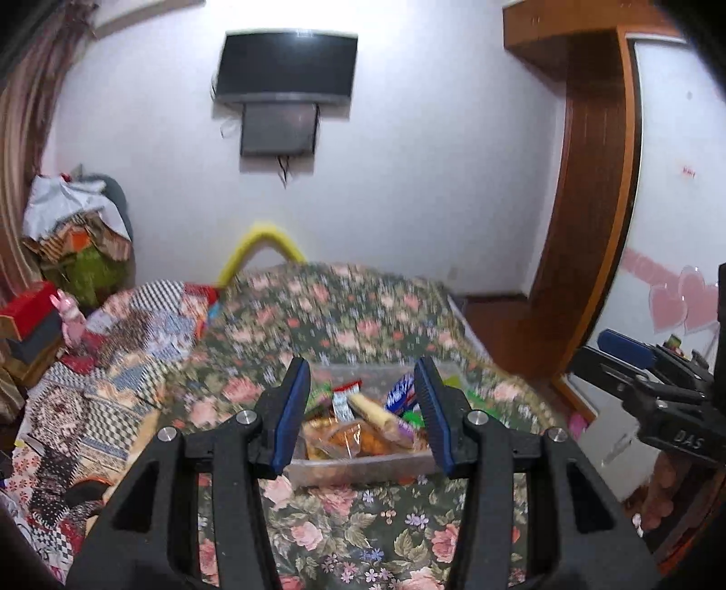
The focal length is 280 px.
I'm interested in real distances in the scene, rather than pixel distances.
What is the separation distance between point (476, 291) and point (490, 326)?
15.00 inches

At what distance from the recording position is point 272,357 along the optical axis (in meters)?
0.511

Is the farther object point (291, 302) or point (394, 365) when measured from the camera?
point (291, 302)

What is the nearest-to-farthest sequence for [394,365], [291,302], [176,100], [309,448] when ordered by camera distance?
[309,448] < [394,365] < [291,302] < [176,100]

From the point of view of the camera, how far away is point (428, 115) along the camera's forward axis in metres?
1.413

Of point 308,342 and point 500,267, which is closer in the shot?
point 308,342

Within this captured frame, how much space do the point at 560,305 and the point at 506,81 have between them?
69.68 inches

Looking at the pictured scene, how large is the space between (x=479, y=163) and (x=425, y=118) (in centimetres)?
50.1

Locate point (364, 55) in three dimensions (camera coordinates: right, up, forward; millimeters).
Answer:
(1, 1347, 1153)

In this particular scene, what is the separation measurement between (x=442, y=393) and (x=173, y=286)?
1.097 metres

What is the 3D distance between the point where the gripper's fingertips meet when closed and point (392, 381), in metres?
0.303

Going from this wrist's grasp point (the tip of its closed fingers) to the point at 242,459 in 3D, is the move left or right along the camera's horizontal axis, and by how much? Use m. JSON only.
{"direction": "left", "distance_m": 0.031}

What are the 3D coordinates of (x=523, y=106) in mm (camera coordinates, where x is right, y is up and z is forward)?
(1197, 1405, 1487)

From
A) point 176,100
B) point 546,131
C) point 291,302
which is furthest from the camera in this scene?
point 546,131

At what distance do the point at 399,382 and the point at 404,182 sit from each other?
1466 millimetres

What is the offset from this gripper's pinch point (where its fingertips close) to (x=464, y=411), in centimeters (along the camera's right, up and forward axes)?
(3.3, -0.4, -4.9)

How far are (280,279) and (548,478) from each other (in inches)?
32.19

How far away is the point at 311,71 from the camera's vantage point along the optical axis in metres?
1.091

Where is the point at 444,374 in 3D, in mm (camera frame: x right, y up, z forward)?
(127, -126, 412)

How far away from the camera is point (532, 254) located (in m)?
2.128

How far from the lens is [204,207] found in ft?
4.400

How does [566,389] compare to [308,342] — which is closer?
[308,342]

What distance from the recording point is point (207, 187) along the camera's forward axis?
1.298 metres

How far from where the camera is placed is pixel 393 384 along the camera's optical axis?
16.37 inches

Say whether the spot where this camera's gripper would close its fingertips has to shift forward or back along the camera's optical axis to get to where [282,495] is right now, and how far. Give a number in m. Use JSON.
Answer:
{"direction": "forward", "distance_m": 0.134}

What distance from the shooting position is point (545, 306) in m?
1.999

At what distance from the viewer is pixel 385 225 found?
169.3cm
